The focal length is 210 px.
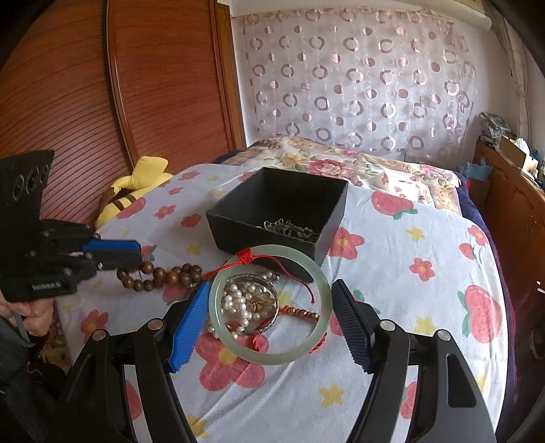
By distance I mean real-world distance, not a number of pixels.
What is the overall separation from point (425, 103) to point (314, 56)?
1088mm

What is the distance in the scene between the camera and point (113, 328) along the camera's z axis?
0.168m

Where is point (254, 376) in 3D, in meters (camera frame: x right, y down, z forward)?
(-0.013, 0.117, 0.137)

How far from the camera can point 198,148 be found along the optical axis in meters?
1.086

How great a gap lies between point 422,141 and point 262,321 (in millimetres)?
2077

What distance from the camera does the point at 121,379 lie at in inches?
1.91

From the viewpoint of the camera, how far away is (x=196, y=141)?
105.6 cm

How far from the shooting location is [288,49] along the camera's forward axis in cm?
144.3

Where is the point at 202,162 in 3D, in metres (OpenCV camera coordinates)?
(-0.409, -0.398, 1.148)

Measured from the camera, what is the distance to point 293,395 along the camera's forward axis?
122 mm

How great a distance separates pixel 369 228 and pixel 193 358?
255 mm

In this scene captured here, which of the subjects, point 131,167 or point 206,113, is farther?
point 206,113

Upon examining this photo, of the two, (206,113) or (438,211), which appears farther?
(206,113)

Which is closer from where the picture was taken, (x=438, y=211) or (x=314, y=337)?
(x=314, y=337)

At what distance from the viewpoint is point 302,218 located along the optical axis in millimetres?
281

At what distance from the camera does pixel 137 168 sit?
0.599 meters

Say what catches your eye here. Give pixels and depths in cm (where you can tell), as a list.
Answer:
- jade bangle (270,303)
- bedspread (391,272): 20.0 cm
- black box (282,204): 30.6 cm
- wooden bead bracelet (160,274)

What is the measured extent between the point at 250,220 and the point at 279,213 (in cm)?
4.4
